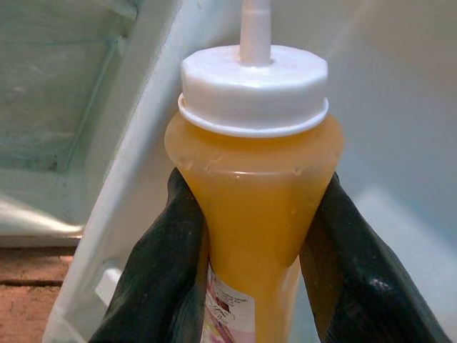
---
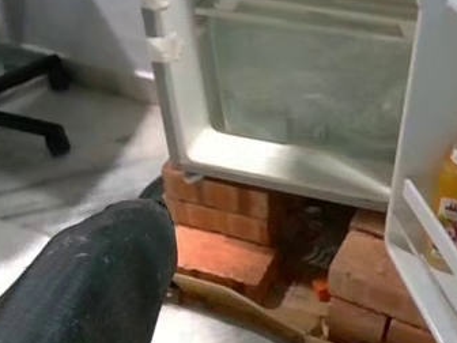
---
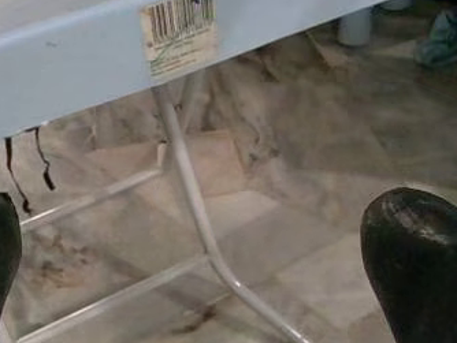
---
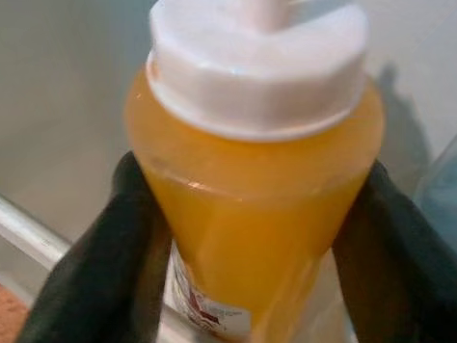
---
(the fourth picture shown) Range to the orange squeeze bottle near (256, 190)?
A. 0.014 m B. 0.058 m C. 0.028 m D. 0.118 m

B. 0.058 m

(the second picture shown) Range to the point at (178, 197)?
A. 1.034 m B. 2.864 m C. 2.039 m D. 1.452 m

A. 1.034 m

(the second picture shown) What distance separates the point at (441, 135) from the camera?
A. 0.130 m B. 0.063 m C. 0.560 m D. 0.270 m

C. 0.560 m

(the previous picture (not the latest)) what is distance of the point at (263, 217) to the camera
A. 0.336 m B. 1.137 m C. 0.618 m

B. 1.137 m

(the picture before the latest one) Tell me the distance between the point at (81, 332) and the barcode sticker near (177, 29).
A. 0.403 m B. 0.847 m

B. 0.847 m

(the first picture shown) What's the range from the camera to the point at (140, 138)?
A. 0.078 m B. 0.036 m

A. 0.078 m

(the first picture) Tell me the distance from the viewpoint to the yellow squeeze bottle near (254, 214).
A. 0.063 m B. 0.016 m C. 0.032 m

A. 0.063 m

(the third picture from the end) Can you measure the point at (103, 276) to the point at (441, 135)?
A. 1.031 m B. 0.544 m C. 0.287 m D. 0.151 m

B. 0.544 m

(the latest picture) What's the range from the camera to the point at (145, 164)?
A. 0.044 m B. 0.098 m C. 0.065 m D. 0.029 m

C. 0.065 m

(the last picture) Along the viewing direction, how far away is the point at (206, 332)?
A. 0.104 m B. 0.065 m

A. 0.104 m

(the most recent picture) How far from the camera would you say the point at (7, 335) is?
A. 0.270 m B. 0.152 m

A. 0.270 m

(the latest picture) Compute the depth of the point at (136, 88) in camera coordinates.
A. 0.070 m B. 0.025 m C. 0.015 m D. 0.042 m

A. 0.070 m

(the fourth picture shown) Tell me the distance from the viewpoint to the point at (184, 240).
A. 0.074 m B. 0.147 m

A. 0.074 m

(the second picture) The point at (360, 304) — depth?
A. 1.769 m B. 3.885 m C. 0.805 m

C. 0.805 m

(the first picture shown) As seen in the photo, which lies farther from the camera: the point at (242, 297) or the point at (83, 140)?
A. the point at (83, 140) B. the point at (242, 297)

A. the point at (83, 140)

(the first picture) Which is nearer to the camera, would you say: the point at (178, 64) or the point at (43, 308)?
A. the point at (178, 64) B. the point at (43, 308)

A. the point at (178, 64)

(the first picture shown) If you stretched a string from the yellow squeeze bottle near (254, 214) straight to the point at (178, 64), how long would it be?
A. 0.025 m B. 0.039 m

B. 0.039 m

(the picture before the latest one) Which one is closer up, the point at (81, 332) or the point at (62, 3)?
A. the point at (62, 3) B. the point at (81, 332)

A. the point at (62, 3)

